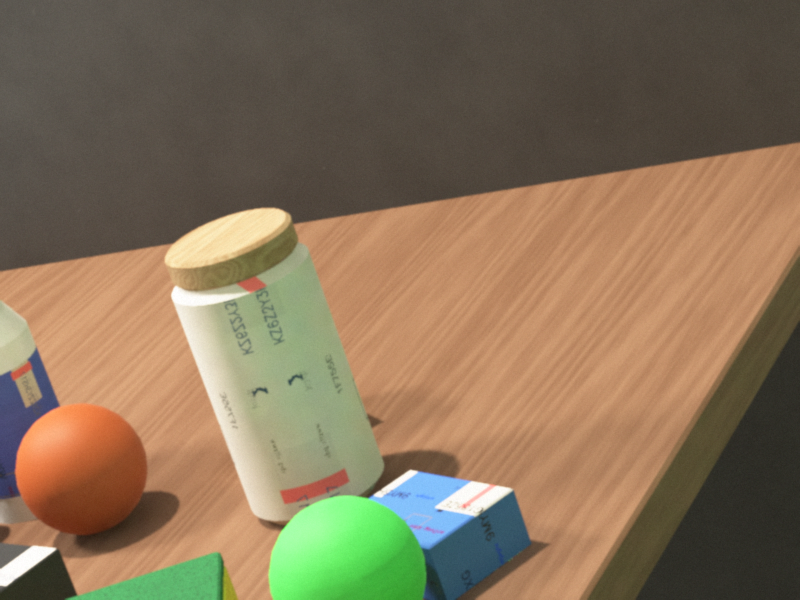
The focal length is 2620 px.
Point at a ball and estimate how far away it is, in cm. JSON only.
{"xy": [81, 469], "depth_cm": 129.6}
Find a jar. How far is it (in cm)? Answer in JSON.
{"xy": [273, 363], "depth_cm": 122.7}
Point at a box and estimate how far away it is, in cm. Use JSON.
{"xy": [457, 528], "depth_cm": 113.4}
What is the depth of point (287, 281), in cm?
122.2
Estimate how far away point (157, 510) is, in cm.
133.6
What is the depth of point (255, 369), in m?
1.227
